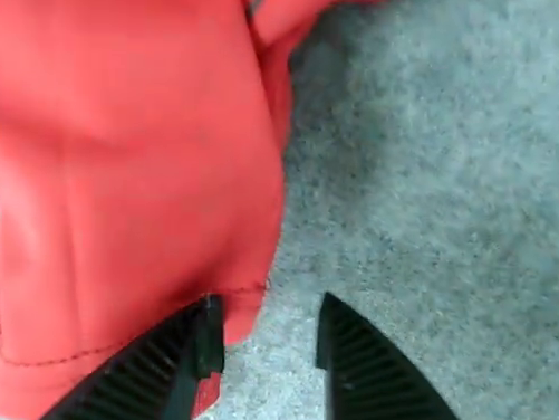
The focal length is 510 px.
For this image, determine the depth of the red shirt at <119, 152>. (in inches) Answer in a sentence. The distance between the lens and the red shirt at <119, 152> is 4.5 inches.
closer one? the spot at pixel <40, 267> / the spot at pixel <522, 365>
Answer in a sentence. Looking at the spot at pixel <40, 267> and the spot at pixel <522, 365>, the camera sits closer to the spot at pixel <40, 267>.
what is distance of the spot at pixel <492, 364> to the camera
(in inches) Answer in a sentence. From the viewpoint of this photo, the spot at pixel <492, 364> is 6.2 inches away.
Compared with the spot at pixel <314, 1>, is the spot at pixel <291, 185> closer to the camera? no
